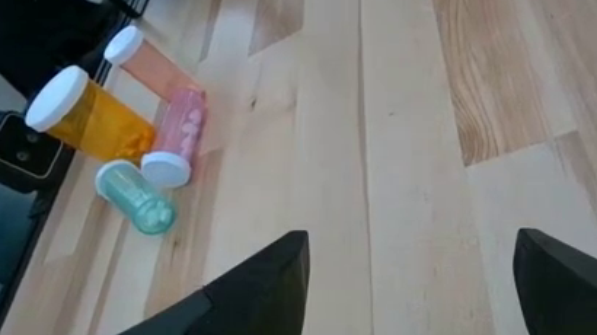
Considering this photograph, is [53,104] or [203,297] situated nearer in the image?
[203,297]

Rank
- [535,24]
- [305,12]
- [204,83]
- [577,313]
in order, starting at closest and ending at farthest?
[577,313] → [535,24] → [305,12] → [204,83]

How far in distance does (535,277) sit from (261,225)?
6.38 inches

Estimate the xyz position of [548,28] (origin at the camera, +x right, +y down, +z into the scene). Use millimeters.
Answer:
(109, -61, 190)

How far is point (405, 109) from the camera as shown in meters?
0.217

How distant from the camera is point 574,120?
0.161 metres

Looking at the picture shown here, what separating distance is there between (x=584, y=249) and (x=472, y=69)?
99mm

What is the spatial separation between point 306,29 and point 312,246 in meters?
0.160

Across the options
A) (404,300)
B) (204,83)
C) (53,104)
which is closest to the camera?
(404,300)

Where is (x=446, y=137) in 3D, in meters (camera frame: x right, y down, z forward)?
(0.063, -0.013, 0.194)

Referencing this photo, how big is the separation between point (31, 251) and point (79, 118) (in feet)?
0.426

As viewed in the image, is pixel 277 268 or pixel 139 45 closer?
pixel 277 268

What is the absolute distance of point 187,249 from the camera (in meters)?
0.260

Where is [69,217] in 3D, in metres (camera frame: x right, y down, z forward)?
(-0.162, 0.036, 0.362)

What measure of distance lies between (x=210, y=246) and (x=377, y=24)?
15.4 cm

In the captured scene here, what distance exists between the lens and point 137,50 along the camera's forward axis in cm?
29.9

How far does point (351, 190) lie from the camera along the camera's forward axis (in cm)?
21.1

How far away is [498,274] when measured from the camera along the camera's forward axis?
0.493 ft

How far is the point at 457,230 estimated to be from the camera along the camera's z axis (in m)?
0.168

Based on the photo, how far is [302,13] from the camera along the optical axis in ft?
1.062

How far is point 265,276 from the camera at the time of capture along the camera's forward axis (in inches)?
3.18

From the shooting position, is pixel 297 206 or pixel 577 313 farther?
pixel 297 206

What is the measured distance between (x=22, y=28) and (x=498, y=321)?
1591 millimetres
